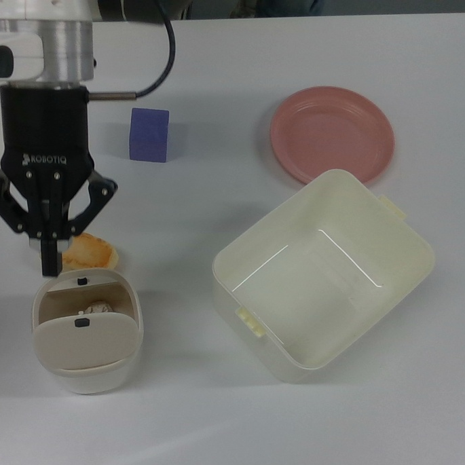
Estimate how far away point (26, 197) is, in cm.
54.7
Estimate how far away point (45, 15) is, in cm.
47.4
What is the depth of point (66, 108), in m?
0.508
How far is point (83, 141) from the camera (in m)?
0.533
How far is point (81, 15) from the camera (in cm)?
49.1
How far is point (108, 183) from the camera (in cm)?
55.2
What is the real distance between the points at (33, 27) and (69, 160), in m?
0.117
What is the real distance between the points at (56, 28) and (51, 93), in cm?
8.7
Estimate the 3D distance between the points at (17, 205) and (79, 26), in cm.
17.8
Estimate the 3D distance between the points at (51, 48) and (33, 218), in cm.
15.5
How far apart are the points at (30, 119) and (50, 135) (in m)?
0.021
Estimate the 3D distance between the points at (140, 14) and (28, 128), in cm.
16.2
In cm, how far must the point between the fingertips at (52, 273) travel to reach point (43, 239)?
3.8
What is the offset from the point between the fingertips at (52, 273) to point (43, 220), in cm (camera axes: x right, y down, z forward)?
-0.3, -5.1, -2.9
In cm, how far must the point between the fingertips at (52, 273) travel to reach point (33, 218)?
6.2
